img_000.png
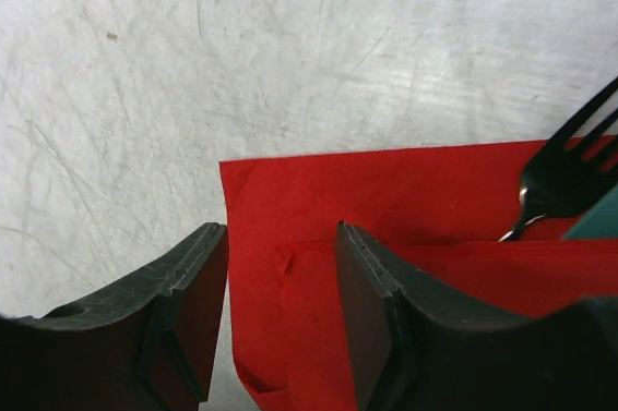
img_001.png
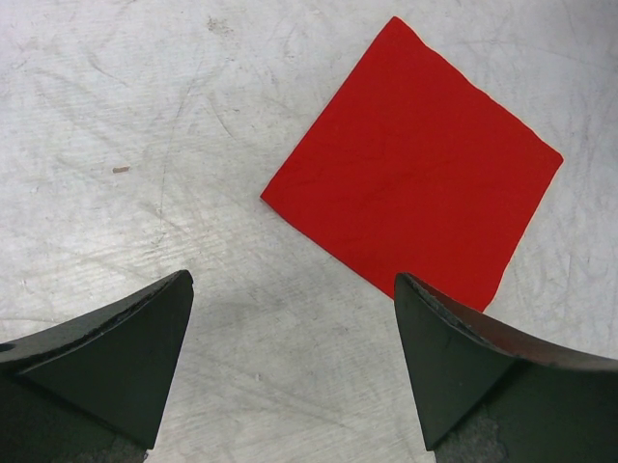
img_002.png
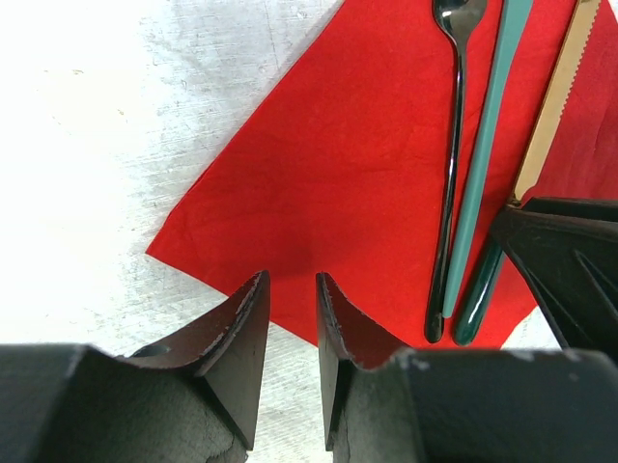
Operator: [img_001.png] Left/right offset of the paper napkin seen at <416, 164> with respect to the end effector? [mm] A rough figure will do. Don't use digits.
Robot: right ninety-one millimetres
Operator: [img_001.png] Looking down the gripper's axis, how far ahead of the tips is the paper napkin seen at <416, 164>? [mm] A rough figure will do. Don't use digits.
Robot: one hundred sixty-one millimetres
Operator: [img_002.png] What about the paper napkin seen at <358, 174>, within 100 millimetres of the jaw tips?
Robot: yes
